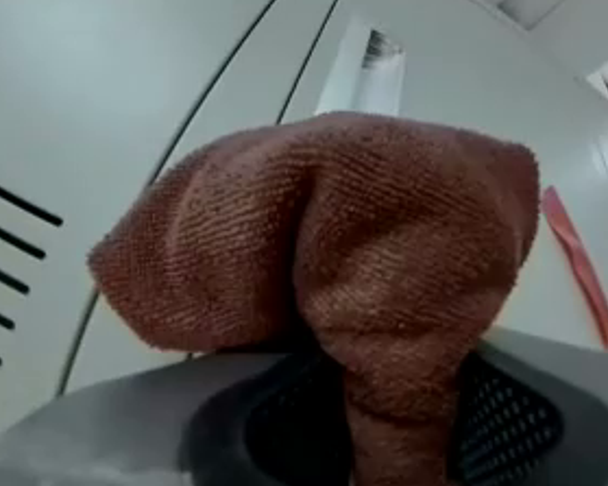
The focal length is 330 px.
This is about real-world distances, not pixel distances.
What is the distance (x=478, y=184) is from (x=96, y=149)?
0.381ft

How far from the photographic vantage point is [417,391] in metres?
0.07

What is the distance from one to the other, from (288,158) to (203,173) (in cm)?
2.2

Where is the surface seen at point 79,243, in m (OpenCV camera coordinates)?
(-0.068, 0.003, 0.097)

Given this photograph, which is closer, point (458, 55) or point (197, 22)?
point (197, 22)

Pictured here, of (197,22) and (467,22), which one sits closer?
(197,22)

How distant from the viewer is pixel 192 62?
0.403ft

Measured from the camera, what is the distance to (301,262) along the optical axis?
7.1 centimetres

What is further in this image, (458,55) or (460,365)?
(458,55)

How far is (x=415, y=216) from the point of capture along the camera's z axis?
2.42 inches

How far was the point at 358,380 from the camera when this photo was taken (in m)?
0.07

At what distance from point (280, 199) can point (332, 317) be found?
2.6 cm

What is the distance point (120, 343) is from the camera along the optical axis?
0.09 metres

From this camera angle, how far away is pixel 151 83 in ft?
0.38

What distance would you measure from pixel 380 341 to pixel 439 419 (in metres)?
0.03

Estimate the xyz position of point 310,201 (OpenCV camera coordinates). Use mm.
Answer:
(1, -8, 68)

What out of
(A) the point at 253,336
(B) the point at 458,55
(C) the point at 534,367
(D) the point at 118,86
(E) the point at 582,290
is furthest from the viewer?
(B) the point at 458,55

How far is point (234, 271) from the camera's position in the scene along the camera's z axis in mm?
74

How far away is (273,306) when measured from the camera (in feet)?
0.26

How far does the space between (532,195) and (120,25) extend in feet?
0.54

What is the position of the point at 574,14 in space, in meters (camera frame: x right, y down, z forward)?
(1.036, -0.846, 0.783)

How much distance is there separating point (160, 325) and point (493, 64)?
10.86 inches

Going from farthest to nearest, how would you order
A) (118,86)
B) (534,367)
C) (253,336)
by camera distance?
(118,86) > (253,336) > (534,367)
